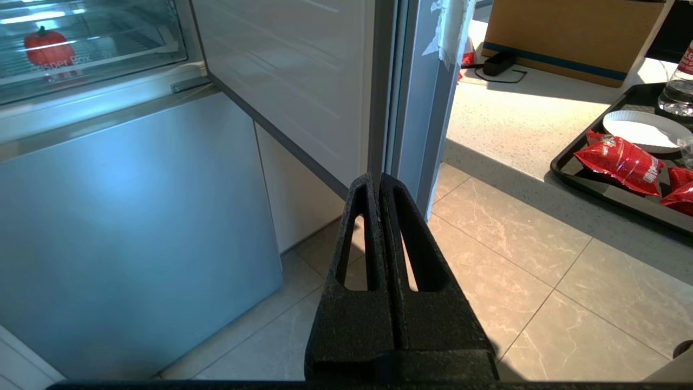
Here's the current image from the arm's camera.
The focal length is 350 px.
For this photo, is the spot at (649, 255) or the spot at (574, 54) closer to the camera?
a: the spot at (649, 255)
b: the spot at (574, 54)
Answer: a
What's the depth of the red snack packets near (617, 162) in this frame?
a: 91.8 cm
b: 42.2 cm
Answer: b
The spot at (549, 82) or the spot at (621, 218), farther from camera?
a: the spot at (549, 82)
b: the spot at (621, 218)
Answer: a
